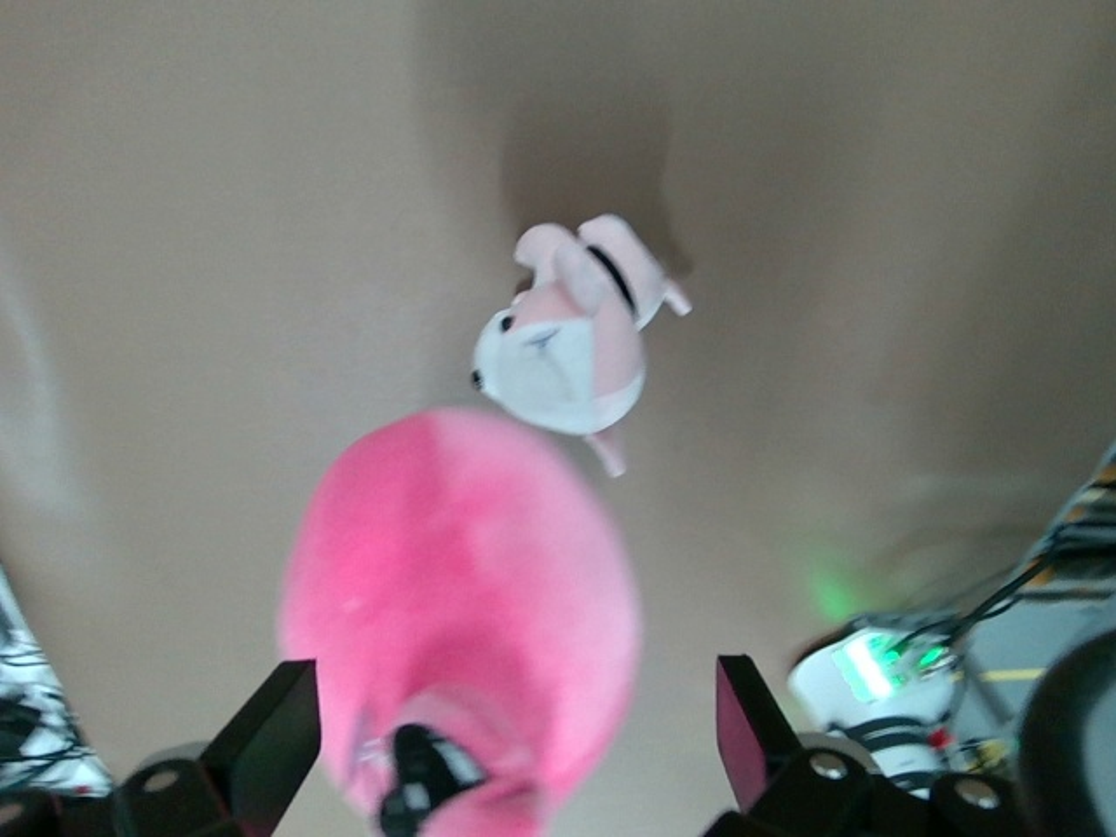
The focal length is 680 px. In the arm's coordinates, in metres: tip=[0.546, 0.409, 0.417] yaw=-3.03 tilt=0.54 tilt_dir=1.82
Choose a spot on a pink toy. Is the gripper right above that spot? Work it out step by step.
Pink toy: pixel (560, 356)
Going straight down, the gripper lands at: (495, 163)
Gap right in the picture ≈ 0.035 m
Gap up in the picture ≈ -0.077 m
Picture right, in the arm's axes = (cos(yaw), sin(yaw)) = (cos(-3.03), sin(-3.03)) = (-0.994, -0.111)
Picture up, in the arm's axes = (-sin(yaw), cos(yaw)) = (0.111, -0.994)
Move = gap right × picture right + gap up × picture up = 0.035 × (-0.994, -0.111) + (-0.077) × (0.111, -0.994) = (-0.043, 0.073) m
Goal = tip + move = (0.546, 0.409) + (-0.043, 0.073) = (0.503, 0.482) m
Length of the move = √((-0.043)² + 0.073²) = 0.085 m
Lined up (within 0.02 m)? 0.085 ≥ 0.02, so no
